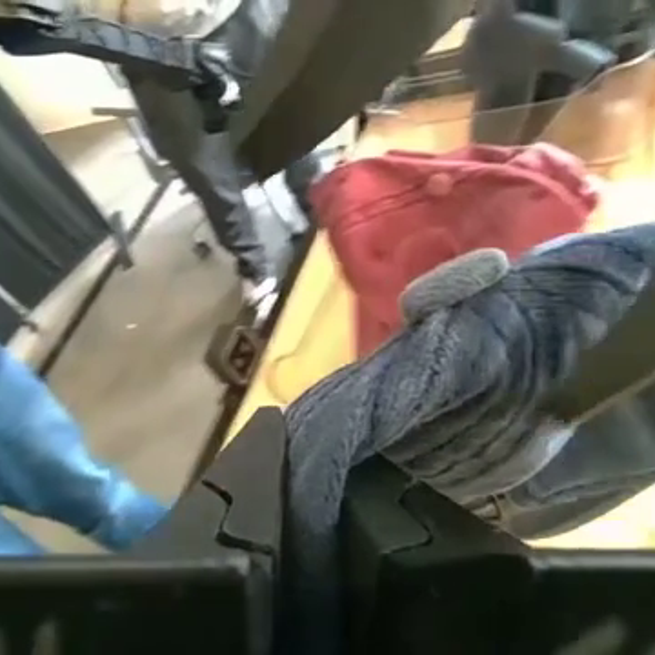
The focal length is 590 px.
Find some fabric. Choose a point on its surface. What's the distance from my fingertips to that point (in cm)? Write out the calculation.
Where the fingertips would meet: pixel (297, 429), depth ≈ 10.9 cm
Fabric: pixel (413, 208), depth ≈ 43.1 cm
Forward = object depth - fingertip depth = 43.1 - 10.9 = 32.2 cm
Right of the fingertips ≈ 11.6 cm
Down from the fingertips ≈ -10.7 cm
Straight-line distance = √(forward² + right² + down²) = √(32.2² + 11.6² + (-10.7)²) = 35.9 cm
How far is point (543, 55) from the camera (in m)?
0.478
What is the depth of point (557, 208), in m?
0.363
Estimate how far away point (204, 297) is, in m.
2.085
